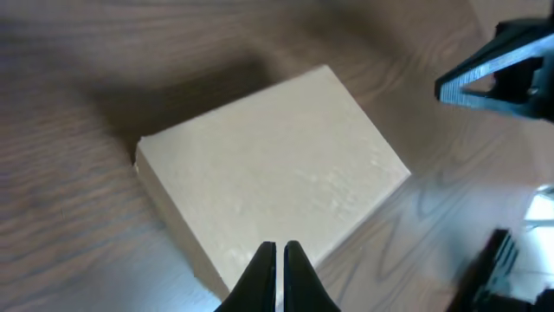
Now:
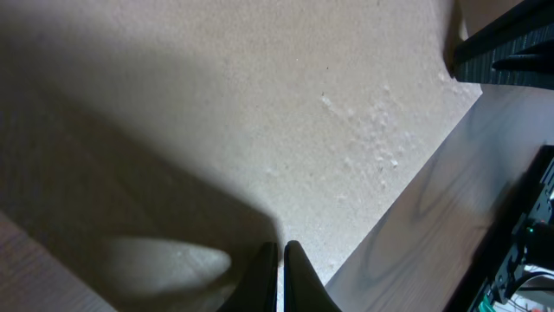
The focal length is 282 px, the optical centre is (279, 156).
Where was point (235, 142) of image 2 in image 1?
[251, 196]
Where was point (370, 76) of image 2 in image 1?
[314, 171]
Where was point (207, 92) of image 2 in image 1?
[242, 175]
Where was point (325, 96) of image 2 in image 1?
[291, 179]
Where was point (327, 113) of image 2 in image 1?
[292, 187]
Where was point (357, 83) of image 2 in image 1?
[308, 174]
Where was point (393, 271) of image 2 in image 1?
out of view
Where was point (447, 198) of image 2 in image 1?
[407, 263]
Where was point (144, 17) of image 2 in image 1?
[223, 150]
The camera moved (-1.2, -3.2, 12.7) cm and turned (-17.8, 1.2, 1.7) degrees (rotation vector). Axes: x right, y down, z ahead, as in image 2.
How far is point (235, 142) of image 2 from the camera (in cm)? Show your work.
Same point in image 1: (251, 196)
Lens distortion: small
Corrected for the turn = (251, 196) rotated by (17.8, -1.2, -1.7) degrees = (245, 109)
Shift in y = 109 − 142 = -33 px
Pixels from centre = 109 − 156 = -47 px
Depth = (focal length × move down − pixels from centre × move ahead) ÷ shift = (282 × (-3.2) − (-47) × 12.7) ÷ (-33) = (-902.4 − (-596.9)) ÷ (-33) = -305.5 ÷ (-33) = 9.3 cm
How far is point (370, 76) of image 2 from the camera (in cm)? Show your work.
Same point in image 1: (314, 171)
Lens distortion: small
Corrected for the turn = (314, 171) rotated by (17.8, -1.2, -1.7) degrees = (308, 81)
Shift in x = 308 − 370 = -62 px
Pixels from centre = 308 − 279 = 29 px
Depth = (focal length × move right − pixels from centre × move ahead) ÷ shift = (282 × (-1.2) − 29 × 12.7) ÷ (-62) = (-338.4 − 368.3) ÷ (-62) = -706.7 ÷ (-62) = 11.4 cm
